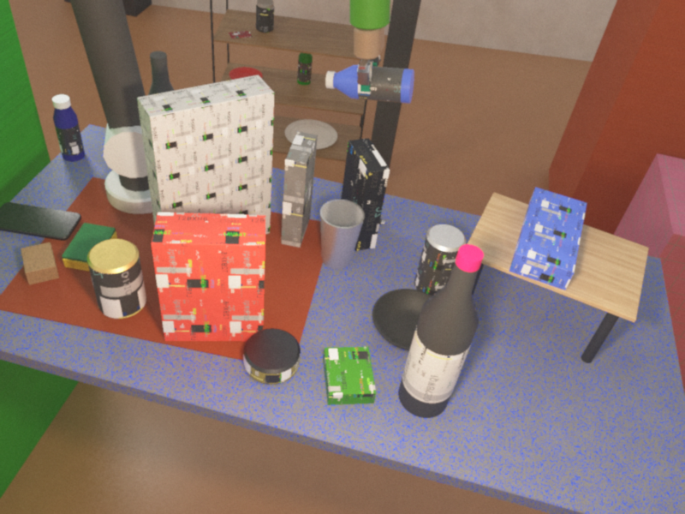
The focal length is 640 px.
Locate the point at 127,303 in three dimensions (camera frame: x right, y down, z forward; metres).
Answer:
(-0.333, 0.072, 0.986)

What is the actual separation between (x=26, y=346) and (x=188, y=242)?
0.326 meters

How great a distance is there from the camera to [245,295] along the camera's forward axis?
0.927 meters

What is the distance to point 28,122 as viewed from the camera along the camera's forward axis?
4.549 ft

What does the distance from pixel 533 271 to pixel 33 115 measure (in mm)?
1108

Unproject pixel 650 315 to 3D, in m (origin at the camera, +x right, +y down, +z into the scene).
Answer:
(0.549, 0.105, 1.138)

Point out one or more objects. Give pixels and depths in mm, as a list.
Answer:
- bottle [68,129]: 1232 mm
- can [117,277]: 943 mm
- box [39,263]: 1037 mm

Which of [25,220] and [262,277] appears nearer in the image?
[262,277]

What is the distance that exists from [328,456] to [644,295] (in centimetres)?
101.1

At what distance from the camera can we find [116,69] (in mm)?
1010

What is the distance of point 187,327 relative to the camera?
968mm

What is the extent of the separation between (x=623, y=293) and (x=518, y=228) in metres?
0.192

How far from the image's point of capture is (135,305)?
1.002 metres

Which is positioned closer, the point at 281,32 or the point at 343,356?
the point at 343,356

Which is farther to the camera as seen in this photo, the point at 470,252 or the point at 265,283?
the point at 265,283

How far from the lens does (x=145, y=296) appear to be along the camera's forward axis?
103.5 cm

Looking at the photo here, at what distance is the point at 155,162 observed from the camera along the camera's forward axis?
0.956m

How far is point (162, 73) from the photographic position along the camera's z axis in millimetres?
1173
